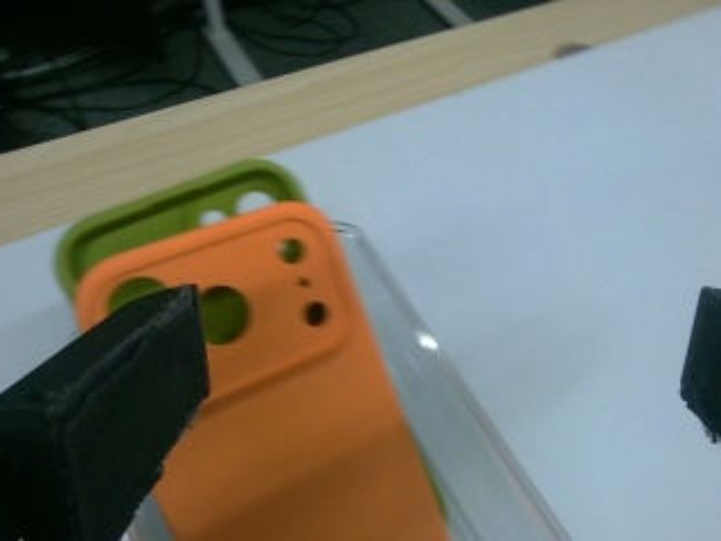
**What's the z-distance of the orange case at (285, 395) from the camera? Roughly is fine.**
About 153 mm

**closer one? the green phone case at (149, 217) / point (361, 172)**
The green phone case at (149, 217)

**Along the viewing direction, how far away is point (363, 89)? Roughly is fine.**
About 386 mm

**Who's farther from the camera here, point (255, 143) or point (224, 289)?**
Point (255, 143)

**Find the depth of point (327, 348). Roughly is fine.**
About 156 mm

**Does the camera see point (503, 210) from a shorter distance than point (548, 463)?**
No

